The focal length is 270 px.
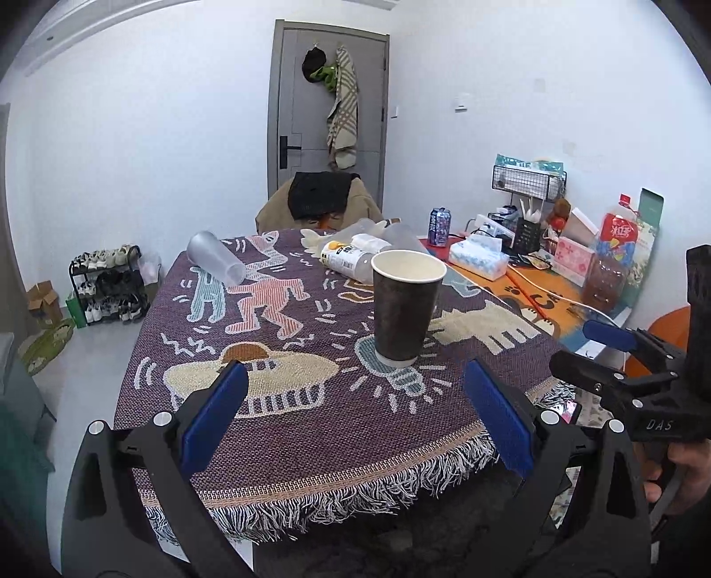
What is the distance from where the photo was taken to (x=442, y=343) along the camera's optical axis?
1.303 ft

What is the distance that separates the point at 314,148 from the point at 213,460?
6.447 feet

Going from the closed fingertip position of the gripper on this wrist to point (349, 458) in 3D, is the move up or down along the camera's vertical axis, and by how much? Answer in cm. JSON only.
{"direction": "down", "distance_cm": 13.5}

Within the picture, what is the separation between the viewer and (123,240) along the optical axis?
146.1 cm

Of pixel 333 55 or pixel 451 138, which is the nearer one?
pixel 451 138

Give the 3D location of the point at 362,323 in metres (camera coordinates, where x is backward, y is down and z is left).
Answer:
(-0.438, 0.063, -0.010)

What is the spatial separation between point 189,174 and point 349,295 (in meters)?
1.70

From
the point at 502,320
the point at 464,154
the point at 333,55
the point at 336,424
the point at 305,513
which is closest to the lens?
the point at 305,513

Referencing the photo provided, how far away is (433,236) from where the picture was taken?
81.1 centimetres

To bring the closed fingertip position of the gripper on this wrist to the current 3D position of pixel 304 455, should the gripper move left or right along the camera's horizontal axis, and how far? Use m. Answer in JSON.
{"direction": "left", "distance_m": 0.050}

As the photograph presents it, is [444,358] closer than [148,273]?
Yes

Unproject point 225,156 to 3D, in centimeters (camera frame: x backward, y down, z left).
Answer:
(-157.4, -88.1, 89.6)

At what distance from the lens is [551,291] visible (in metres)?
0.58

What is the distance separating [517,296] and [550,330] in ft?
0.45

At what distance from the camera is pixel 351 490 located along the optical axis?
0.20 metres

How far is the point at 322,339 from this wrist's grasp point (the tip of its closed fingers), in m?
0.28

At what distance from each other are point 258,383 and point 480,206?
4.234ft

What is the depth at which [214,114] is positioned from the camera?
4.606ft

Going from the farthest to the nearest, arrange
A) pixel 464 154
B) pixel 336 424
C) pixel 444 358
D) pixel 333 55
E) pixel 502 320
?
pixel 333 55 → pixel 464 154 → pixel 502 320 → pixel 444 358 → pixel 336 424

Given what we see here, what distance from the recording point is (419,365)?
35.5cm

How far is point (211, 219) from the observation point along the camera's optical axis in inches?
67.87

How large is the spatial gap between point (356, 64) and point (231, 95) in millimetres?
943

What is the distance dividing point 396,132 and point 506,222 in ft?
4.19

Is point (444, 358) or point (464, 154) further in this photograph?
point (464, 154)

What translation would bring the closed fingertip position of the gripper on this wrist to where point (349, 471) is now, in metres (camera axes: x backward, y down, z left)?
(-0.085, 0.142, 0.006)

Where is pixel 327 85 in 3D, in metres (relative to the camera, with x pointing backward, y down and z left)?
(-1.559, -1.416, 0.203)

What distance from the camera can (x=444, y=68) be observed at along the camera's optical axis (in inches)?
45.78
